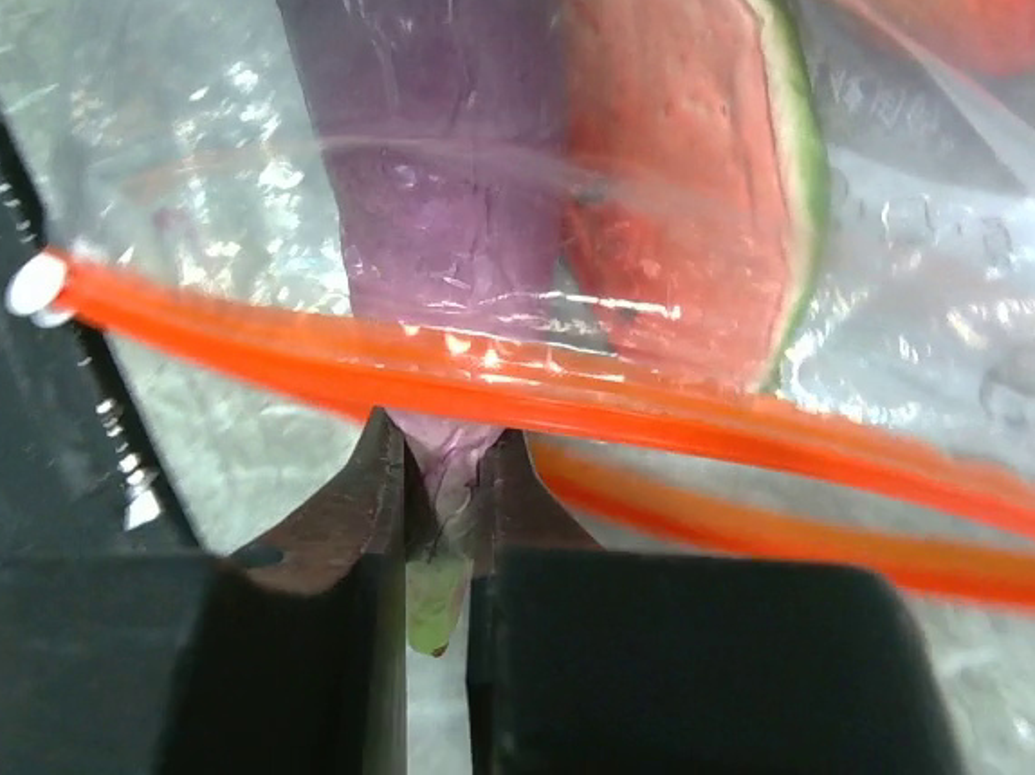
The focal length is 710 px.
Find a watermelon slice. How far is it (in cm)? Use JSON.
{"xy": [693, 251], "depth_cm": 14.9}
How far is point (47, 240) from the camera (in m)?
0.185
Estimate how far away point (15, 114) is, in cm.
18.8
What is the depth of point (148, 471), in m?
0.179
